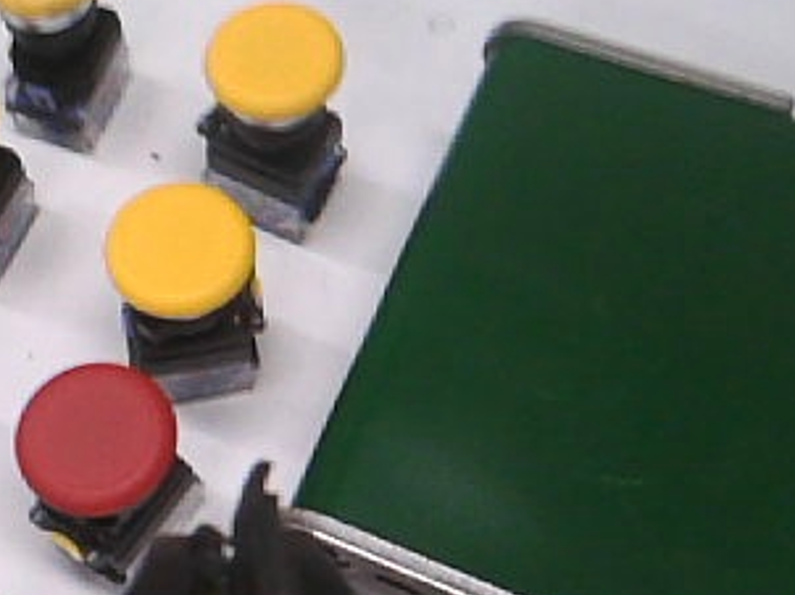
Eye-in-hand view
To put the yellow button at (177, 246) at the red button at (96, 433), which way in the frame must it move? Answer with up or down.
down
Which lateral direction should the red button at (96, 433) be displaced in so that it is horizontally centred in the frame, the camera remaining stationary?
right
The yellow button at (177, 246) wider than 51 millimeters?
no
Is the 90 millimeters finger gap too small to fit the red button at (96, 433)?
no
